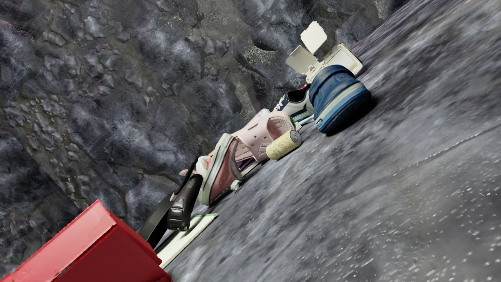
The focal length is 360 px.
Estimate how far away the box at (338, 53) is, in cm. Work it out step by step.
Opposite edges: (304, 30), (356, 75)
True size across the line of sight ≈ 18.9 cm
Size in pixels = √((356 - 304)² + (75 - 30)²) = 69 px
Depth = focal length · true size / size in pixels = 360 · 18.9 / 69 = 98.6 cm
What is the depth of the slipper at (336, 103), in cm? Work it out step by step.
Opposite edges: (316, 124), (365, 86)
True size across the line of sight ≈ 11.5 cm
Size in pixels = √((365 - 316)² + (124 - 86)²) = 62 px
Depth = focal length · true size / size in pixels = 360 · 11.5 / 62 = 66.8 cm
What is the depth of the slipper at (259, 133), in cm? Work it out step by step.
Opposite edges: (235, 159), (293, 121)
True size across the line of sight ≈ 17.2 cm
Size in pixels = √((293 - 235)² + (159 - 121)²) = 69 px
Depth = focal length · true size / size in pixels = 360 · 17.2 / 69 = 89.7 cm
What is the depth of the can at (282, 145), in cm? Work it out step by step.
Opposite edges: (267, 156), (300, 134)
True size across the line of sight ≈ 8.3 cm
Size in pixels = √((300 - 267)² + (156 - 134)²) = 40 px
Depth = focal length · true size / size in pixels = 360 · 8.3 / 40 = 74.7 cm
